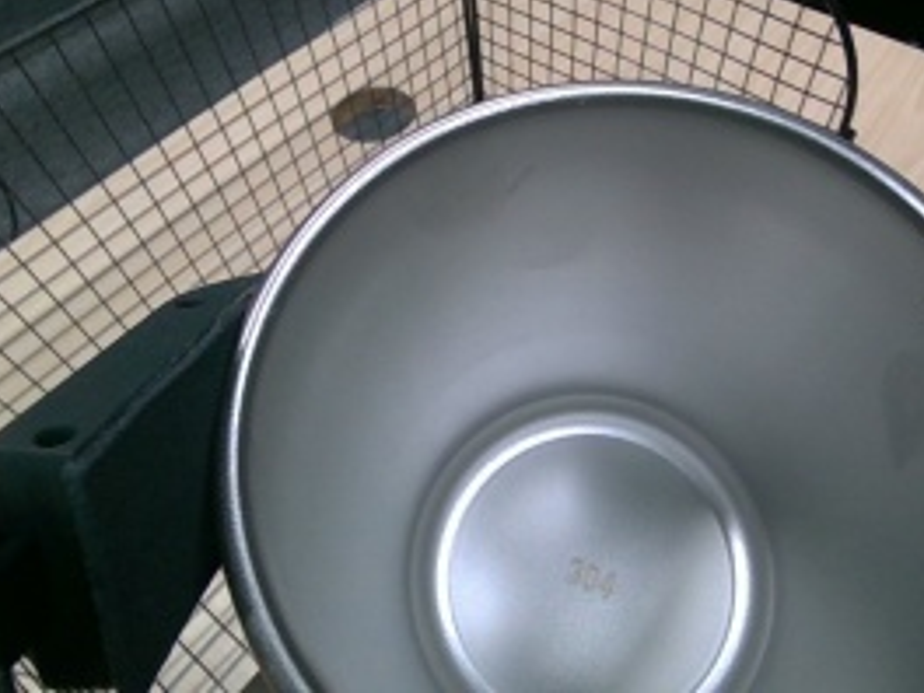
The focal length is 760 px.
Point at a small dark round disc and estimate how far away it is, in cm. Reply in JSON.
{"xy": [376, 117], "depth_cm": 45.2}
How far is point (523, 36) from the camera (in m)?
0.50
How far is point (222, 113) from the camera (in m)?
0.45
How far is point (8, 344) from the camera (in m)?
0.34
